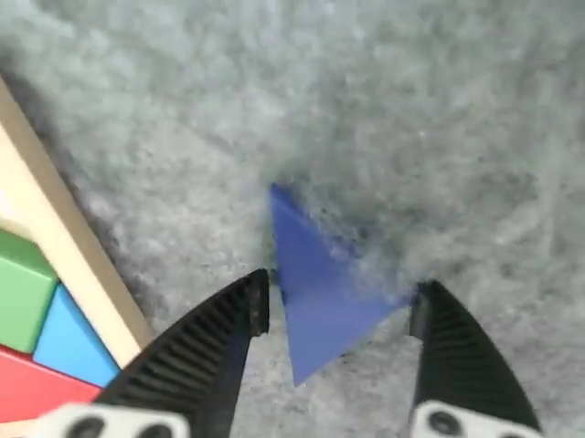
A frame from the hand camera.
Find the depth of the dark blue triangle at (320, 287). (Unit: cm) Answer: approximately 13.4 cm
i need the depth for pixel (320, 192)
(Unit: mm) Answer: approximately 119 mm
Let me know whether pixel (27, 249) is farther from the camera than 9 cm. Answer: yes
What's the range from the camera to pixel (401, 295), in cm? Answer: approximately 13.4 cm
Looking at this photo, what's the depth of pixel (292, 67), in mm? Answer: approximately 102 mm
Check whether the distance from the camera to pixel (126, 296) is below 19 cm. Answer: yes
